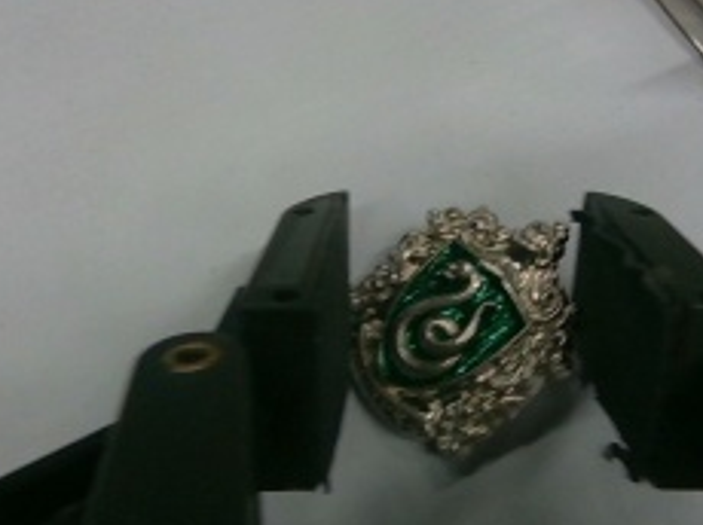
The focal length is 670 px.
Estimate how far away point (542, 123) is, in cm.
13.0
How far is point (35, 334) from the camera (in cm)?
11.7
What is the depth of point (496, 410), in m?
0.10
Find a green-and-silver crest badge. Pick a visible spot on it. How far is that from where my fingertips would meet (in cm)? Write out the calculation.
Where the fingertips would meet: pixel (460, 270), depth ≈ 11.4 cm
Green-and-silver crest badge: pixel (460, 306), depth ≈ 10.3 cm
Forward = object depth - fingertip depth = 10.3 - 11.4 = -1.1 cm
Right of the fingertips ≈ -0.1 cm
Down from the fingertips ≈ 0.5 cm
Total distance = √(forward² + right² + down²) = √((-1.1)² + (-0.1)² + 0.5²) = 1.2 cm
